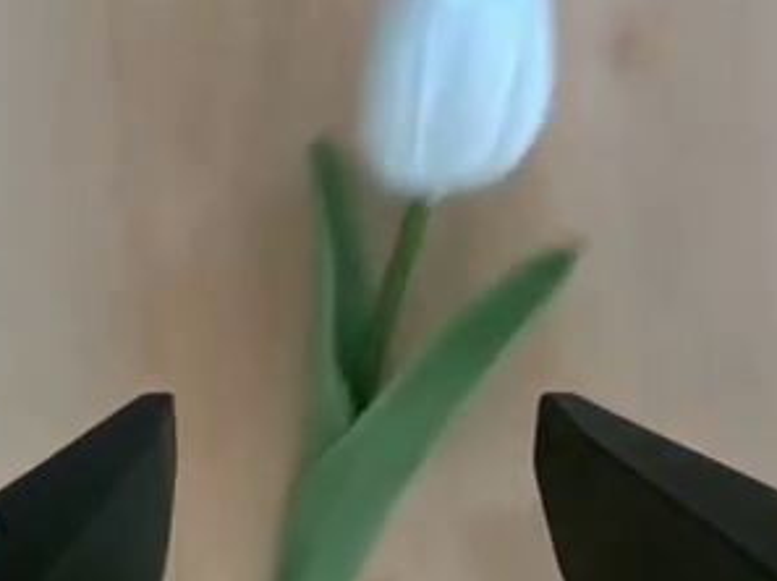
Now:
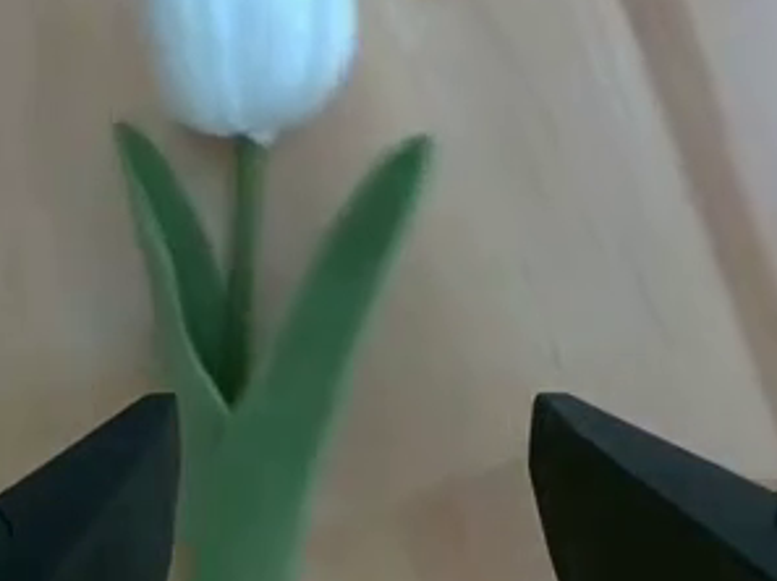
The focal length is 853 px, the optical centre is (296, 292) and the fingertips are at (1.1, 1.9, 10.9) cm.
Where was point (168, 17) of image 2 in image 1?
[380, 87]
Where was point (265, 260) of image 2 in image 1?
[413, 295]
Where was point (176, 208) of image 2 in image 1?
[349, 231]
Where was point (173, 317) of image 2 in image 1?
[324, 327]
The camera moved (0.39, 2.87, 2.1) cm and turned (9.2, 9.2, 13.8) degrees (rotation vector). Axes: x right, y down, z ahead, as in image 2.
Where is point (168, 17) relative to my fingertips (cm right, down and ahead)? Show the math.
Match in image 1: (380, 87)
Lens distortion: small
Without the rotation = (380, 87) rotated by (-9.2, -9.2, -13.8) degrees = (209, 229)
Shift in y = 229 - 17 = 212 px
Pixels from centre = 229 - 292 = -63 px
Depth = (focal length * move down - pixels from centre * move ahead) / shift = (853 * 2.87 - (-63) * 2.1) / 212 = (2448.11 - (-132.3)) / 212 = 2580.41 / 212 = 12.2 cm
Right of the camera = (x - centre x) * depth / focal length = (168 - 296) * 12.2 / 853 = -1.8 cm
Down from the camera = (y - centre y) * depth / focal length = (17 - 292) * 12.2 / 853 = -3.9 cm
Offset = (right, down, depth) - fingertips = (-1.8, -3.9, 12.2) - (1.1, 1.9, 10.9) = (-2.9, -5.8, 1.3) cm
Between the fingers? no
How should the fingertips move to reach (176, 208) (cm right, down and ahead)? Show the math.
Match in image 1: (349, 231)
Lens distortion: small
Without the rotation = (349, 231) rotated by (-9.2, -9.2, -13.8) degrees = (213, 373)
Shift in y = 373 - 208 = 165 px
Pixels from centre = 373 - 292 = 81 px
Depth = (focal length * move down - pixels from centre * move ahead) / shift = (853 * 2.87 - 81 * 2.1) / 165 = (2448.11 - 170.1) / 165 = 2278.01 / 165 = 13.8 cm
Right of the camera = (x - centre x) * depth / focal length = (176 - 296) * 13.8 / 853 = -1.9 cm
Down from the camera = (y - centre y) * depth / focal length = (208 - 292) * 13.8 / 853 = -1.4 cm
Offset = (right, down, depth) - fingertips = (-1.9, -1.4, 13.8) - (1.1, 1.9, 10.9) = (-3.0, -3.3, 2.9) cm
Between the fingers? no
